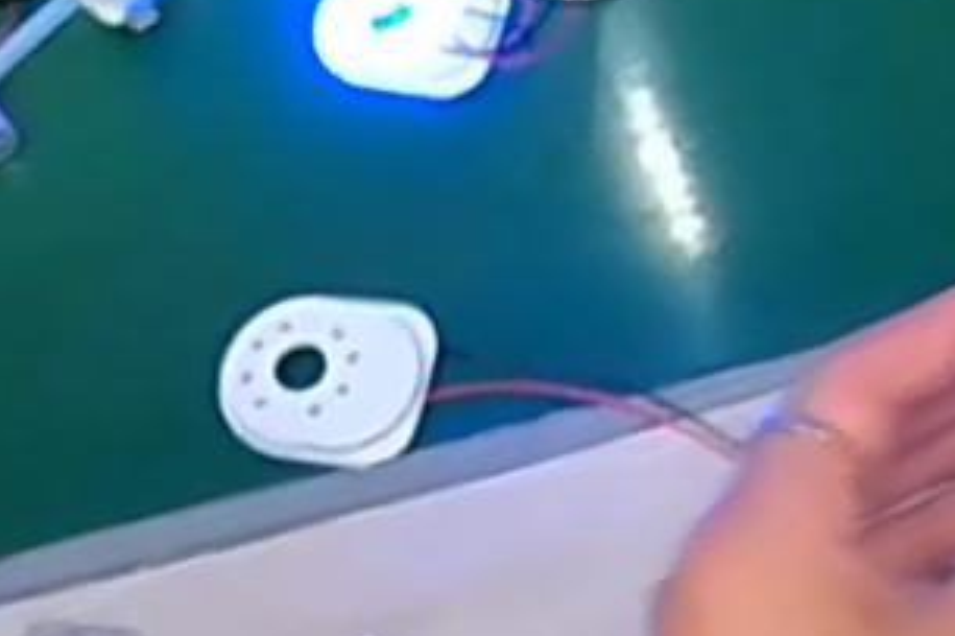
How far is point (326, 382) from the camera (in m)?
0.481
